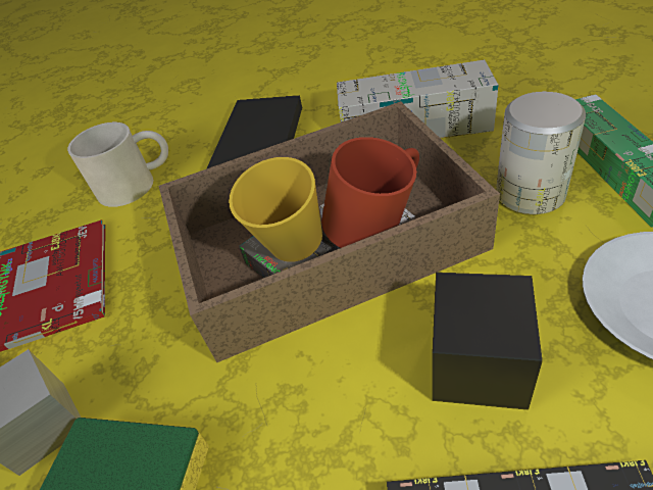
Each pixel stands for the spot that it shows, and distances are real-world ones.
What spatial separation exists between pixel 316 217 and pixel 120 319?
23.9cm

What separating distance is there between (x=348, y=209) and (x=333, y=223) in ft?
0.107

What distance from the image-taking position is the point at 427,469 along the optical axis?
0.384 meters

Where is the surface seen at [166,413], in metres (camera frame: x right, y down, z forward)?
(-0.141, 0.149, 0.449)

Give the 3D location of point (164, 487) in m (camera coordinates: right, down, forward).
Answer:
(-0.118, 0.177, 0.371)

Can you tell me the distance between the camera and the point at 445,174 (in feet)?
1.795

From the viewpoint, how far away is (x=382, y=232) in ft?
1.514

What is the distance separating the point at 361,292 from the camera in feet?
1.613

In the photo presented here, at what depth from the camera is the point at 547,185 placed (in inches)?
20.37

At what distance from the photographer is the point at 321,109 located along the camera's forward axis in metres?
0.770

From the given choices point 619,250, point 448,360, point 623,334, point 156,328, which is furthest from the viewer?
point 156,328

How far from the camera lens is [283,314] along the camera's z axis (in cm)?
47.0

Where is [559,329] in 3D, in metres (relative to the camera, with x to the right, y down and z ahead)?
(0.207, 0.075, 0.450)

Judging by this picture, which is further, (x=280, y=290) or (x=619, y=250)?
(x=619, y=250)

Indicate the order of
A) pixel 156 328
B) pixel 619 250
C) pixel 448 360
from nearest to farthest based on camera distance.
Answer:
pixel 448 360, pixel 619 250, pixel 156 328

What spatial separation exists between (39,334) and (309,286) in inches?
11.73

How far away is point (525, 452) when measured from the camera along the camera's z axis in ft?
1.253

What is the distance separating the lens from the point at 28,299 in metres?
0.564

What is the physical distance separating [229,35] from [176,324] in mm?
715

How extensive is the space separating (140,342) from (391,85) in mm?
433

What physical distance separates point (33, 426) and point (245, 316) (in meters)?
0.190

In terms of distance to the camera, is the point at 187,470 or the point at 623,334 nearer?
the point at 187,470
